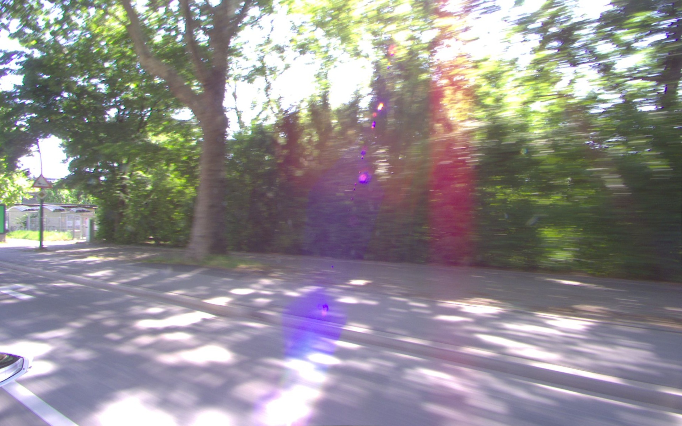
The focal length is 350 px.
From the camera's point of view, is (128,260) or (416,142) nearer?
(416,142)

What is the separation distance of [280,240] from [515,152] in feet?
27.9

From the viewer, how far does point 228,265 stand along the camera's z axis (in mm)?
9369

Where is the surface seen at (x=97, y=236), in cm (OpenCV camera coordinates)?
(-1609, 111, 2303)

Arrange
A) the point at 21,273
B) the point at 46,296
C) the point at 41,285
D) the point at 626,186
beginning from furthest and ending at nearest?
1. the point at 21,273
2. the point at 41,285
3. the point at 626,186
4. the point at 46,296

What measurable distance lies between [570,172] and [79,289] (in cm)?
1183

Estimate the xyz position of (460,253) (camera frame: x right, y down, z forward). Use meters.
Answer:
(3.41, 0.93, 10.01)

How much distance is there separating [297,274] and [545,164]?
6.64m

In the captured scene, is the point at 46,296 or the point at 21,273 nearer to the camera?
the point at 46,296

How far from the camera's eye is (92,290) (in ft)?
25.8

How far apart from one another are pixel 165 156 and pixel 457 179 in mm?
11518

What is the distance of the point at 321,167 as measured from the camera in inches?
482

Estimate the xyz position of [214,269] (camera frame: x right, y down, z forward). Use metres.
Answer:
(-3.36, 1.28, 9.20)

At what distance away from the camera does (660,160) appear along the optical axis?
7.43m

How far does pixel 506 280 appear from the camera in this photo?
8.13 meters

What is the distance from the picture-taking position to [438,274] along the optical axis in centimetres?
901

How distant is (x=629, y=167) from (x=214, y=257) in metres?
10.5

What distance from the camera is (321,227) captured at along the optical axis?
12.6m

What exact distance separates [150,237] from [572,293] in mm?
21753

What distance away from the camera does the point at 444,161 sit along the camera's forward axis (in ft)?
30.0

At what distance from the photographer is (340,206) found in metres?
11.7

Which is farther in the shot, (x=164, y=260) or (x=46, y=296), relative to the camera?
(x=164, y=260)

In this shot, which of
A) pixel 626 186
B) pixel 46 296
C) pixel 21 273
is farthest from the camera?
pixel 21 273
